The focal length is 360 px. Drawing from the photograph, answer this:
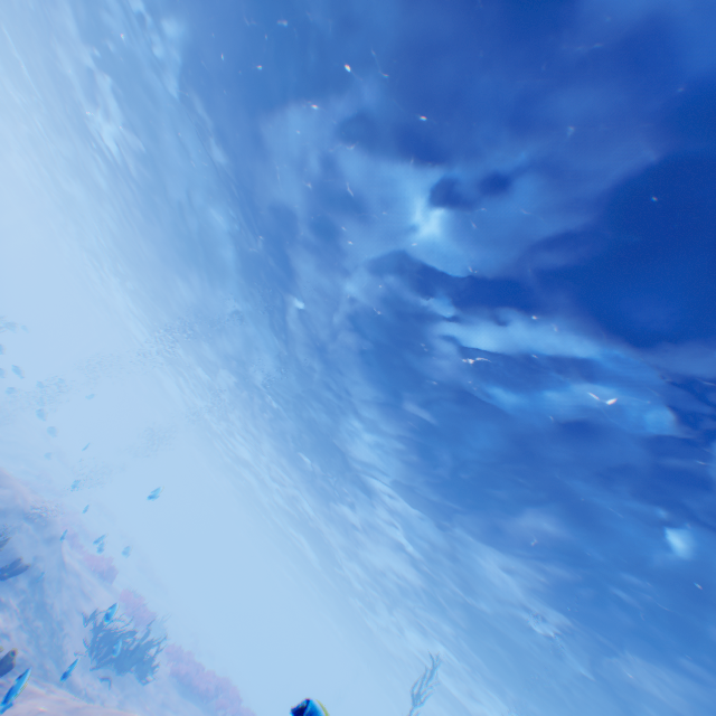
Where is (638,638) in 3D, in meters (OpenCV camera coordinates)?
(8.53, 8.53, 10.89)

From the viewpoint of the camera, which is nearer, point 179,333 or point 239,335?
point 239,335

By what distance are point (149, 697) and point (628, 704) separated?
17.3m

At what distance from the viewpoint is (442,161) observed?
774cm

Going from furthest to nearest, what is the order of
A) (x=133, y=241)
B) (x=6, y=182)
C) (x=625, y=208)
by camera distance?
1. (x=6, y=182)
2. (x=133, y=241)
3. (x=625, y=208)

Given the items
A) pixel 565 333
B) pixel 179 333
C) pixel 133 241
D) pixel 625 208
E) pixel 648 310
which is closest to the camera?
pixel 625 208

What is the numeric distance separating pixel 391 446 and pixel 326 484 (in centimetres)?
1002

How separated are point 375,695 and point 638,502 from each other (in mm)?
73102

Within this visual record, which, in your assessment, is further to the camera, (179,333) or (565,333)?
(179,333)

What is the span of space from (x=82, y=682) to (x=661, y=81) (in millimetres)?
18282

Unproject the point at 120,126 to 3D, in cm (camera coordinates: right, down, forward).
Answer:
(-1183, -1149, 1781)

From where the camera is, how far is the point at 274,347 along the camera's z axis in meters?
18.3

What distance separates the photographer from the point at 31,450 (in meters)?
29.9

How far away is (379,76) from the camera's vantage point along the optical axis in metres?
7.75

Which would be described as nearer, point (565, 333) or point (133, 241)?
point (565, 333)

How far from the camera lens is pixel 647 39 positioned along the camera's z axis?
16.3 ft

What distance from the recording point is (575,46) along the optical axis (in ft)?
18.0

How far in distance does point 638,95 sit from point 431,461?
458 inches

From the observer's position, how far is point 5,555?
9031mm

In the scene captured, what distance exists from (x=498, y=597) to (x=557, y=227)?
15650 millimetres

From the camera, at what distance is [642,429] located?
766 centimetres

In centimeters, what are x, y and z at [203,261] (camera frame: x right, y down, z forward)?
(-826, -516, 1909)

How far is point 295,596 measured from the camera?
2630 inches
